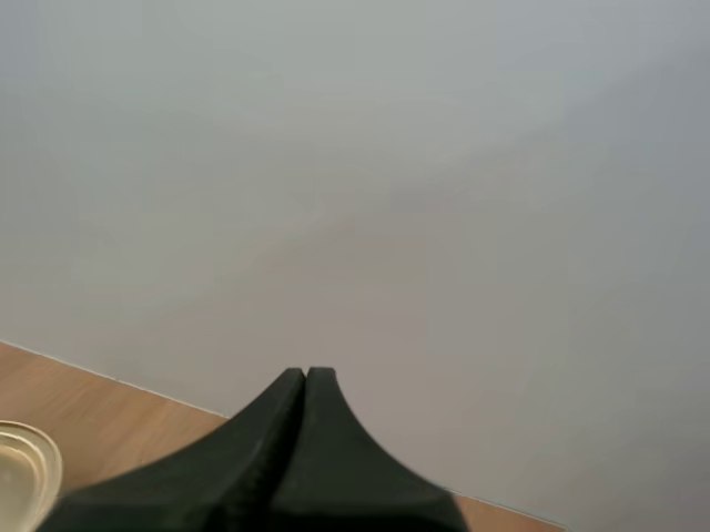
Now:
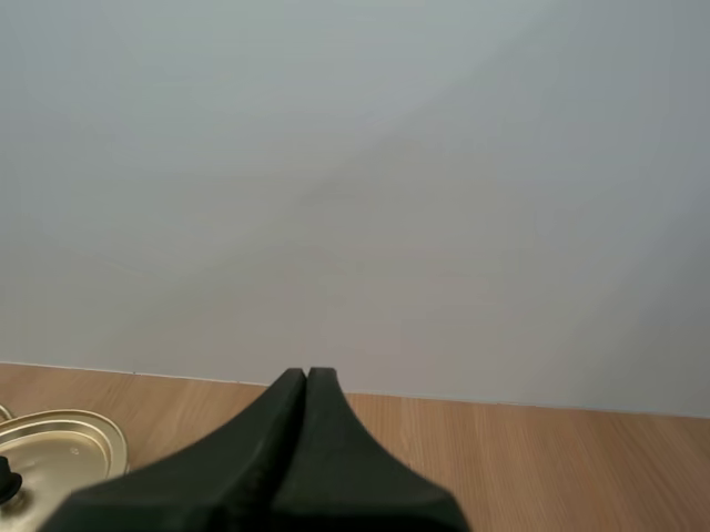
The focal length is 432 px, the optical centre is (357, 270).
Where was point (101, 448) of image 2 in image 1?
[36, 475]
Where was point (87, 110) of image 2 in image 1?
[99, 109]
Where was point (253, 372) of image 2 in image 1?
[233, 407]
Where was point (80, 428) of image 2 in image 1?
[24, 447]
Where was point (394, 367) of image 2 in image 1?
[383, 437]
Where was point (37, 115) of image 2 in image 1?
[50, 107]
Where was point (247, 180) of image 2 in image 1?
[252, 210]
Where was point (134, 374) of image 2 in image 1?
[117, 381]
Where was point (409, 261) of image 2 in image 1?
[416, 329]
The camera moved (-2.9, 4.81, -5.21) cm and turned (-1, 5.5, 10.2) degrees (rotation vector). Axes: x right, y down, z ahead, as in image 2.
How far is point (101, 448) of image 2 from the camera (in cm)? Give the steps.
In image 1: (36, 475)
Lens distortion: small
With the camera's turn undone = (36, 475) rotated by (1, -5.5, -10.2) degrees = (16, 542)
Parallax in y = 542 - 448 = 94 px
Pixels from centre = 542 - 270 = 272 px
Depth = (focal length * move down - pixels from centre * move ahead) / parallax = (432 * 4.81 - 272 * (-5.21)) / 94 = (2077.92 - (-1417.12)) / 94 = 3495.04 / 94 = 37.2 cm
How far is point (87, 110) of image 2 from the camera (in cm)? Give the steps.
In image 1: (99, 109)
Lens distortion: small
With the camera's turn undone = (99, 109) rotated by (1, -5.5, -10.2) degrees = (10, 145)
Parallax in x = 10 - 87 = -77 px
Pixels from centre = 10 - 357 = -347 px
Depth = (focal length * move right - pixels from centre * move ahead) / parallax = (432 * (-2.9) - (-347) * (-5.21)) / (-77) = (-1252.8 - 1807.87) / (-77) = -3060.67 / (-77) = 39.7 cm
